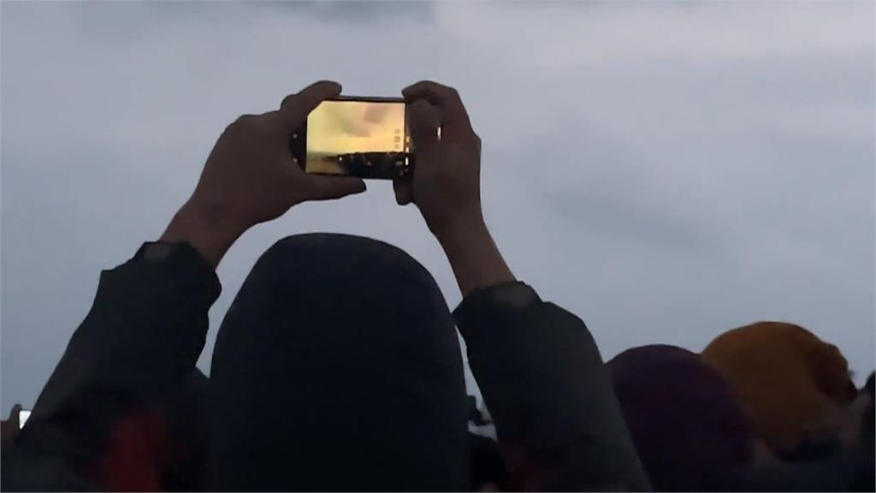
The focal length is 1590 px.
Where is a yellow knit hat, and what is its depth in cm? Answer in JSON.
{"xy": [785, 383], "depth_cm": 230.5}
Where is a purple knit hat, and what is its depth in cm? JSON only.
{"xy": [680, 418], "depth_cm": 219.6}
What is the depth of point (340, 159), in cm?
243.8
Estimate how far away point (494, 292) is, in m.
2.107
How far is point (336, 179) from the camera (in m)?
2.389
